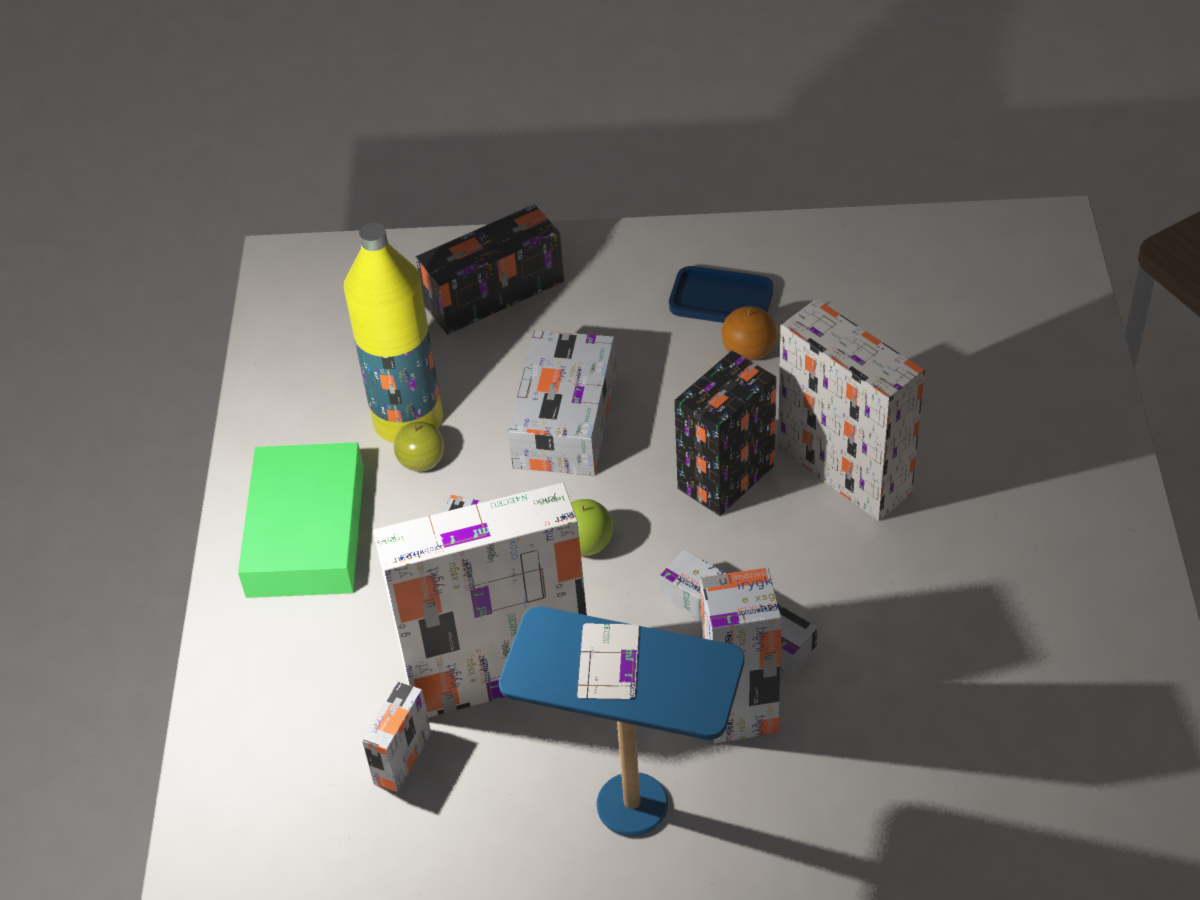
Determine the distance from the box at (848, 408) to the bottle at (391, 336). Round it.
0.5 m
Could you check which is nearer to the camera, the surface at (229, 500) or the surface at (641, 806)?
the surface at (641, 806)
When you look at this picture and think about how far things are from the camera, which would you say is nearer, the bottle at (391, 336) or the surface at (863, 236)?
the bottle at (391, 336)
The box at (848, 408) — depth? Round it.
2.2 m
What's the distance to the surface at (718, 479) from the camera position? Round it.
2.3 m
